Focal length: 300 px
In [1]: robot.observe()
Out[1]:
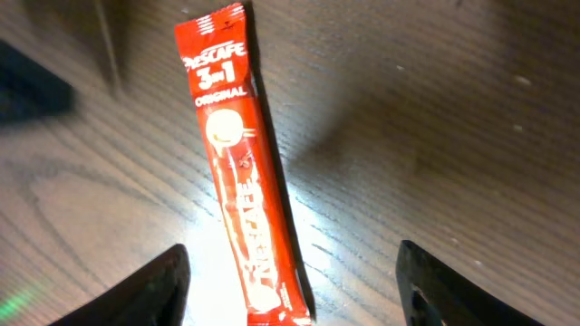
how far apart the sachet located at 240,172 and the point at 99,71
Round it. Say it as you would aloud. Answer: ten centimetres
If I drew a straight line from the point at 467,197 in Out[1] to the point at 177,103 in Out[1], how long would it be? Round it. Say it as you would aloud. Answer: fourteen centimetres
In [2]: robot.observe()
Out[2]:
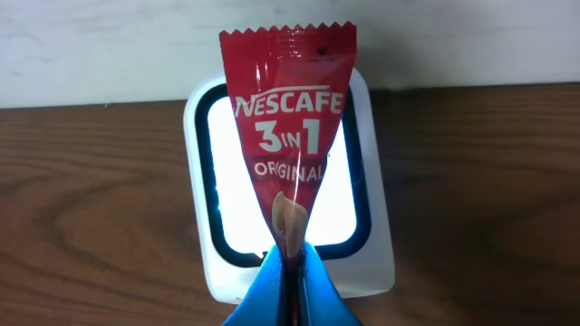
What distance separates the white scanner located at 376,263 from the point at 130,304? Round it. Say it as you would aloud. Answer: eighteen centimetres
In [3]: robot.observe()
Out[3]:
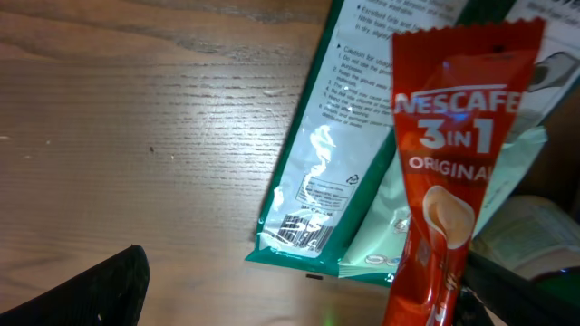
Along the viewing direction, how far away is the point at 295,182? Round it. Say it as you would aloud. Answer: nineteen centimetres
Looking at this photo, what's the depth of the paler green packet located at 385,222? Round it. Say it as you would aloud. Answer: eighteen centimetres
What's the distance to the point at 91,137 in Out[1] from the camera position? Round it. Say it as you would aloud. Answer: sixteen centimetres
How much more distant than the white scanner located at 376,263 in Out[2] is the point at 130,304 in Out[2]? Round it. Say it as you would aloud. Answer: eight centimetres
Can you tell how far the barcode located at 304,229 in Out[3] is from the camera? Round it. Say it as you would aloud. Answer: twenty-two centimetres
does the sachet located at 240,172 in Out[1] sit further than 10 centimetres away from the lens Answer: yes
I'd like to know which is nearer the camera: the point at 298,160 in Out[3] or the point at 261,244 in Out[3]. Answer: the point at 298,160 in Out[3]
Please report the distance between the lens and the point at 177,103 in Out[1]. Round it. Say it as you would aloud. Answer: fifteen centimetres
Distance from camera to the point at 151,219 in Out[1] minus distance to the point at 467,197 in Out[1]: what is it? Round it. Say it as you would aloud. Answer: four centimetres
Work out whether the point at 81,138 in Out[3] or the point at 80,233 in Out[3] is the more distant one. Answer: the point at 80,233 in Out[3]
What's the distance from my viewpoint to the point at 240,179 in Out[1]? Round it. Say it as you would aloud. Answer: thirteen centimetres
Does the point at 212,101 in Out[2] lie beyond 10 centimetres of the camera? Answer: yes
